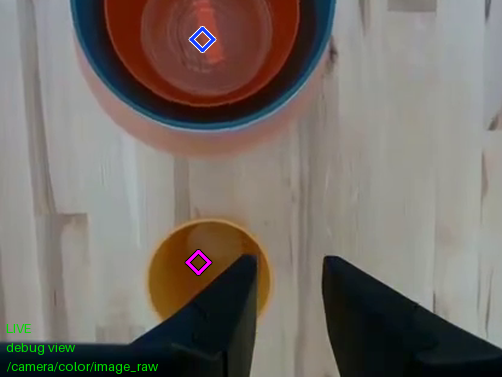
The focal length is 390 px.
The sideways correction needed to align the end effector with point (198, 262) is 5.7 cm to the left.
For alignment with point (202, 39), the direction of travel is left.
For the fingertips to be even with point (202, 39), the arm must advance 25.1 cm.
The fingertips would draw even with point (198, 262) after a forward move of 20.6 cm.
